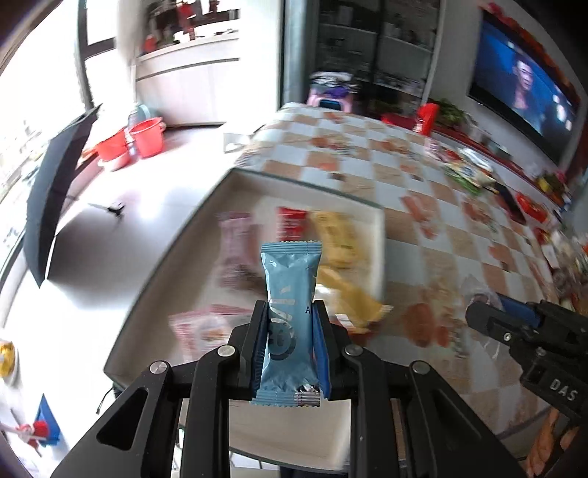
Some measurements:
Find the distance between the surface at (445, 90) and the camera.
About 125.1 centimeters
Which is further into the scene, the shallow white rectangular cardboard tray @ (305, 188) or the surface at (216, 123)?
The surface at (216, 123)
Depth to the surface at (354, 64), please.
About 126.9 centimeters
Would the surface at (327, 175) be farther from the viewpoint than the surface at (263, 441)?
Yes
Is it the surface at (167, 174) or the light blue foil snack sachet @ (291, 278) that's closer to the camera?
The light blue foil snack sachet @ (291, 278)
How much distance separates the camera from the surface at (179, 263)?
About 22.1 centimeters
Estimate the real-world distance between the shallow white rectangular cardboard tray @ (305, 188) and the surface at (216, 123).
About 184.8 centimeters
